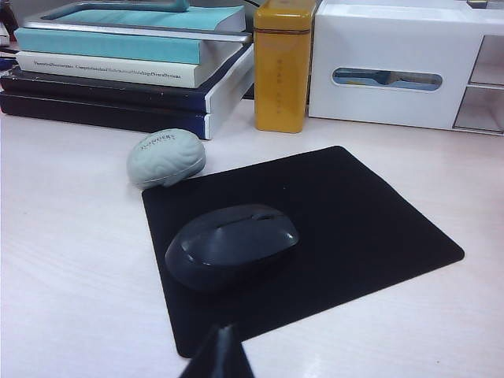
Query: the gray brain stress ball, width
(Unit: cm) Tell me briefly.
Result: 5.0 cm wide.
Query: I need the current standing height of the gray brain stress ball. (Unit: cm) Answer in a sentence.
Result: I'd say 5.1 cm.
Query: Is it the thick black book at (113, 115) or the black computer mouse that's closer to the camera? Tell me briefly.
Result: The black computer mouse.
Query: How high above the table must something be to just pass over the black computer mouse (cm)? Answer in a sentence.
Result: It reaches 3.4 cm.
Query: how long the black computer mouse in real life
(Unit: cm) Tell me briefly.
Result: Estimated 9.5 cm.
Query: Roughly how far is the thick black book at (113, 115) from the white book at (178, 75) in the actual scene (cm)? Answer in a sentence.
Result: I'd say 9.5 cm.
